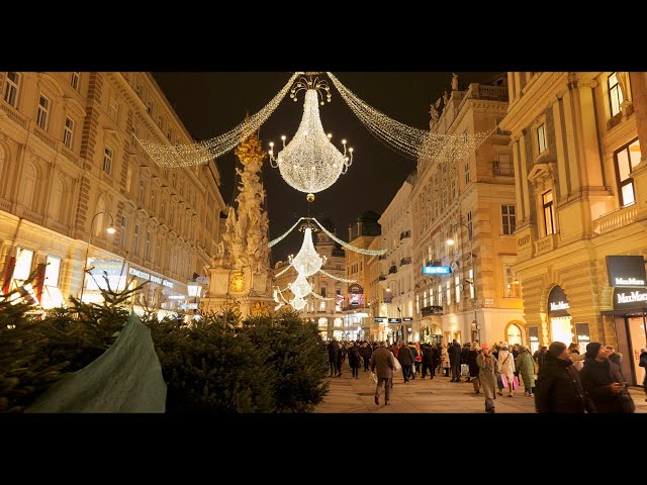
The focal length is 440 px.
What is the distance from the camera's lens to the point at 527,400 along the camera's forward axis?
47.2 ft

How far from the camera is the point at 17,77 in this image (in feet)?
72.9

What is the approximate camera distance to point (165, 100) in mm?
43188

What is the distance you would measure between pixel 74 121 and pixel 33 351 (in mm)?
29439

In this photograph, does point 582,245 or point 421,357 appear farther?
point 421,357

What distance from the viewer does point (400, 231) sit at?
60.3 m

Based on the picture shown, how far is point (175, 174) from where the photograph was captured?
47531 mm

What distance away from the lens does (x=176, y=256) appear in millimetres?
48156

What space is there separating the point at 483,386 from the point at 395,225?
5204 centimetres

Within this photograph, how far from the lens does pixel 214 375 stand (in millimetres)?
6219

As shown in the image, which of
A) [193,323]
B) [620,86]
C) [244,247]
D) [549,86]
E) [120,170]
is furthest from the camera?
[120,170]

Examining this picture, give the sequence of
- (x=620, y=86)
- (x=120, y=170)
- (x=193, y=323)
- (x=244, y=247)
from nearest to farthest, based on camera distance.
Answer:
(x=193, y=323), (x=620, y=86), (x=244, y=247), (x=120, y=170)

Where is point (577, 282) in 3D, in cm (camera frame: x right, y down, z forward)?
(1078, 169, 1862)

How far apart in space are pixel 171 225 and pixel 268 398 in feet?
138

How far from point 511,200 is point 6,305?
107 feet

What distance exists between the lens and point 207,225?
6500 cm

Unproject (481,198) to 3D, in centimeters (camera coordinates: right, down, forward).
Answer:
(1126, -313, 3127)

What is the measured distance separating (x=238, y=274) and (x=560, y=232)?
18267 millimetres

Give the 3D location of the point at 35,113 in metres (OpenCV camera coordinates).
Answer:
(-15.45, -6.93, 23.59)

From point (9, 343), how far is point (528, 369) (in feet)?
51.1

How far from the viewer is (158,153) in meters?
38.1

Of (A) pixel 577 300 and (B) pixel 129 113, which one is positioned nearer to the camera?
(A) pixel 577 300

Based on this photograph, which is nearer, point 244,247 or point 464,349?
point 464,349
